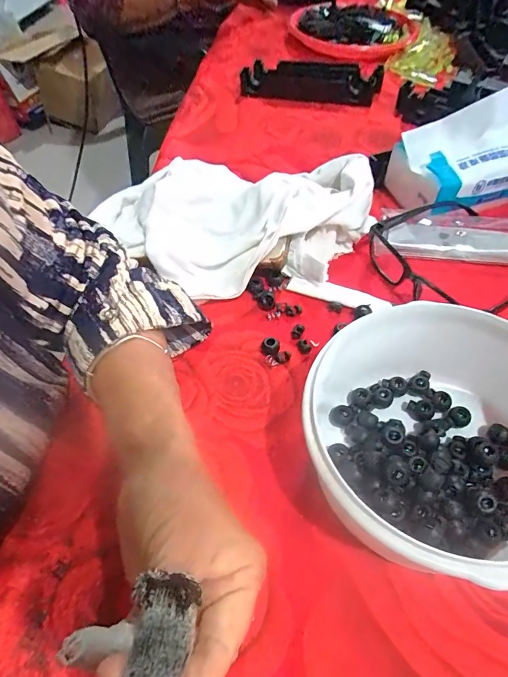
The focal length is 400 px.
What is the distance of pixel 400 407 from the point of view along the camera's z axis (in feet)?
0.969

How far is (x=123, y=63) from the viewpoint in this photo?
905 mm

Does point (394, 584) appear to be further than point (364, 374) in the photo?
No

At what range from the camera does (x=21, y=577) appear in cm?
22.6

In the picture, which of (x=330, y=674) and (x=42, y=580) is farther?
(x=42, y=580)

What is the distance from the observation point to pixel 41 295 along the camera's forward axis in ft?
0.874

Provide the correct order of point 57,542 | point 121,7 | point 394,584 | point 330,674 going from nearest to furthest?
point 330,674 < point 394,584 < point 57,542 < point 121,7

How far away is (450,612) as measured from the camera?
20.5cm

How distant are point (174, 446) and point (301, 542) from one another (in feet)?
0.349

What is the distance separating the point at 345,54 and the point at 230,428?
72.1cm

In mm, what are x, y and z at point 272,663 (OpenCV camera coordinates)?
(11, 180, 199)

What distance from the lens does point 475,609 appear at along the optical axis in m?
0.205

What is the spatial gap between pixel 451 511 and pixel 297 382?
0.144 m

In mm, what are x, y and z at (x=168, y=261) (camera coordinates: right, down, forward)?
(-73, -64, 364)

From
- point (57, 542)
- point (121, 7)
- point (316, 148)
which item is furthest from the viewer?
point (121, 7)

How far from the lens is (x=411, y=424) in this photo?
0.937ft

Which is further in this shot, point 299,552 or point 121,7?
point 121,7

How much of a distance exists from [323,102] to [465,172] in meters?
0.322

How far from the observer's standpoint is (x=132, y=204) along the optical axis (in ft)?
1.450

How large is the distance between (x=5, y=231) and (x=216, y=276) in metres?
0.171

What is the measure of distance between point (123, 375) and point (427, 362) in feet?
0.716

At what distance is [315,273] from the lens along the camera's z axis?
36.6 centimetres

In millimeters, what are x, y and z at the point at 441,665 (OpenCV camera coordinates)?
(103, 179, 190)
